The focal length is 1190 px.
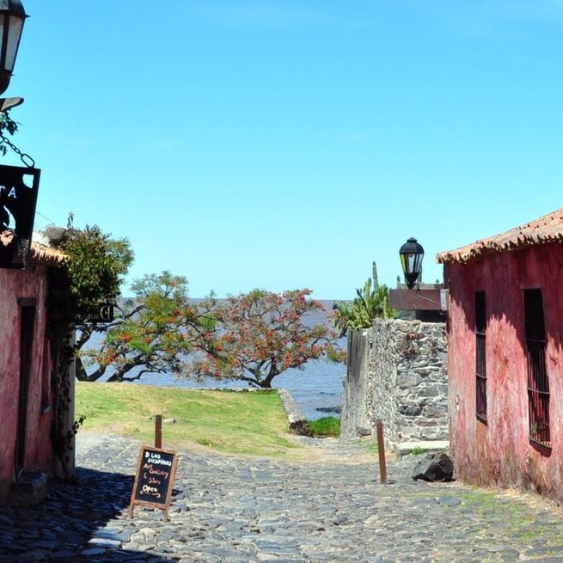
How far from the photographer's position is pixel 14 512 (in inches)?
461

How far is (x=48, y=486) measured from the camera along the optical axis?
1393 centimetres

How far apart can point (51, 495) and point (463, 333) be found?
6.27 metres

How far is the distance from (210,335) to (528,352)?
27.1 m

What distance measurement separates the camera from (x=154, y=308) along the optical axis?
3767 centimetres

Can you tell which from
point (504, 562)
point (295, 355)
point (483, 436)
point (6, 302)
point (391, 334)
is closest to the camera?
point (504, 562)

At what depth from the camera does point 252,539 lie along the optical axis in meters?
11.2

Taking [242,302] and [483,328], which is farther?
[242,302]

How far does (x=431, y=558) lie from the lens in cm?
1016

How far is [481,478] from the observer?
1528cm

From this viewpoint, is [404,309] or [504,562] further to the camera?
[404,309]

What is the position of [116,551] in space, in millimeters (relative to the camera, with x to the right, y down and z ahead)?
(-1387, 2267, 9981)

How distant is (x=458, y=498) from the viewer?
1381 cm

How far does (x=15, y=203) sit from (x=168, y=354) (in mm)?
30154

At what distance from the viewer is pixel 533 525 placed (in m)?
11.2

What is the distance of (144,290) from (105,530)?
27701 millimetres

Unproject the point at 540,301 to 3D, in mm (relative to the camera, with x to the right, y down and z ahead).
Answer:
(2767, 211, 12860)

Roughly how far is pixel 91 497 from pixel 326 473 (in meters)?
4.92

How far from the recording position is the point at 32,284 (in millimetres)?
13571

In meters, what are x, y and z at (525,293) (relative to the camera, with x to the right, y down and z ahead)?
(2.70, 0.13, 13.31)

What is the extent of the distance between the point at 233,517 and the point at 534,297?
13.2ft

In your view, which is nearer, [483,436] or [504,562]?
[504,562]

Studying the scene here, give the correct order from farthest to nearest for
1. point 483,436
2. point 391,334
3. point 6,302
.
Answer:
1. point 391,334
2. point 483,436
3. point 6,302
